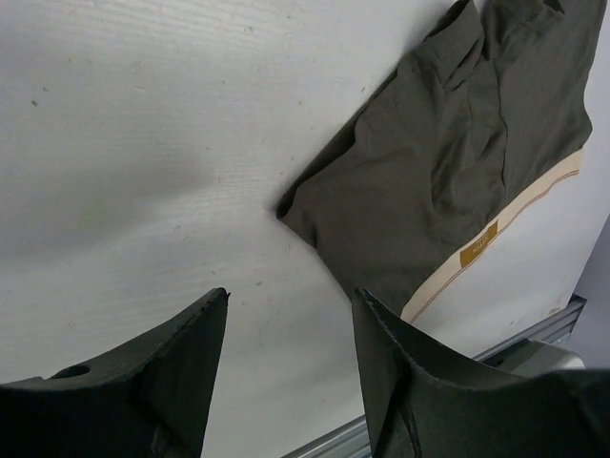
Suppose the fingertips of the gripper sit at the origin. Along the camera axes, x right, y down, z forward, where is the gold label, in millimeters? (170, -3, 225)
